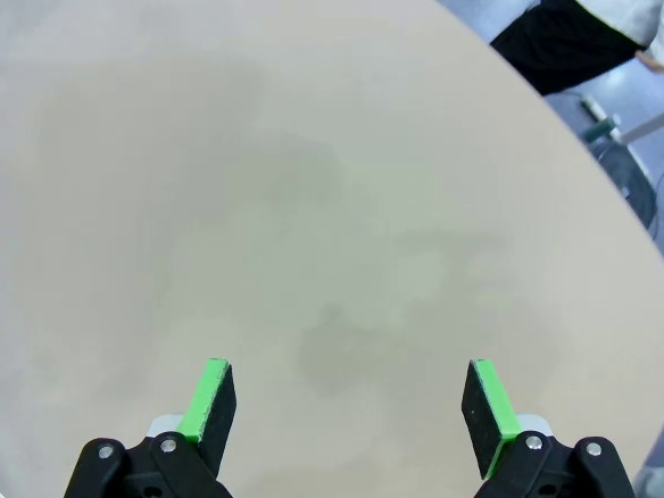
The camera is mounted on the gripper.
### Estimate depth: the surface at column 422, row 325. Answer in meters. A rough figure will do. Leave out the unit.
0.30

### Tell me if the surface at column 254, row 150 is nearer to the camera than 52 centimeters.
Yes

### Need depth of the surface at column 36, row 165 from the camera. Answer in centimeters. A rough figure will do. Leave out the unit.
27

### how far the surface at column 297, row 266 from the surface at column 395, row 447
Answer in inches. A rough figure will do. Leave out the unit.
6

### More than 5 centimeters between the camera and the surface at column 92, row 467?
Yes

